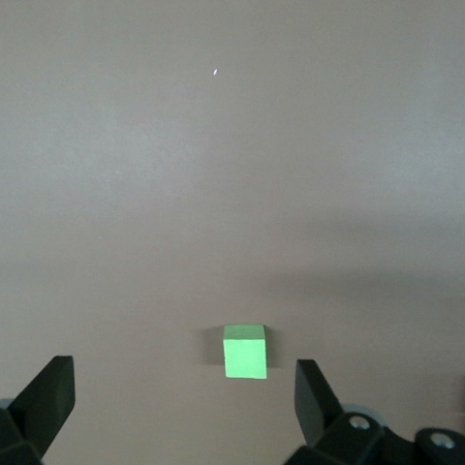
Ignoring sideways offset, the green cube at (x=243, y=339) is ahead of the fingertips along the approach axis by 36.7 centimeters.
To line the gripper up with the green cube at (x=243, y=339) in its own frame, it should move 5.9 centimeters right and 11.8 centimeters down.
